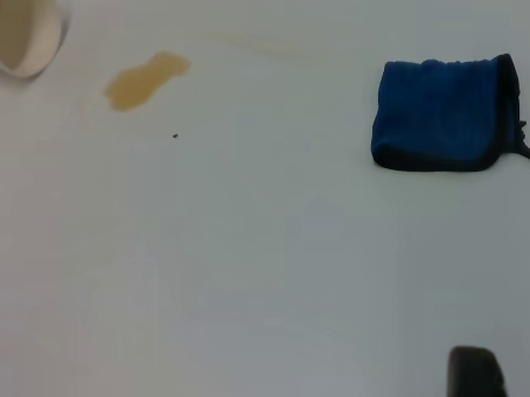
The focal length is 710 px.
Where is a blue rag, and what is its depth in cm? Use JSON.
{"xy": [444, 115], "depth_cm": 58.6}
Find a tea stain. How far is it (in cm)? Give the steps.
Position in the image: (146, 81)
Edges: (109, 99), (187, 58)
Size in pixels = √((187 − 109)² + (99 − 58)²) = 88 px
Real size ≈ 7.8 cm
Depth = focal length × real size / size in pixels = 710 × 7.8 / 88 = 62.9 cm
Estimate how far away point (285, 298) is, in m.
0.514
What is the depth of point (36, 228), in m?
0.552
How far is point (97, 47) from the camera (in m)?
0.653
